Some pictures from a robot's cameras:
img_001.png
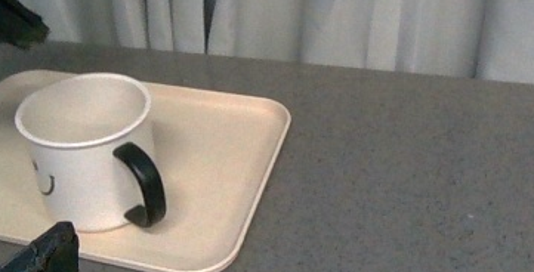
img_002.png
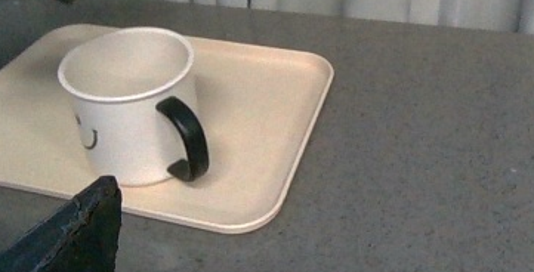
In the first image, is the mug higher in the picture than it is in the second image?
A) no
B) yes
A) no
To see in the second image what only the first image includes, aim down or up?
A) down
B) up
B) up
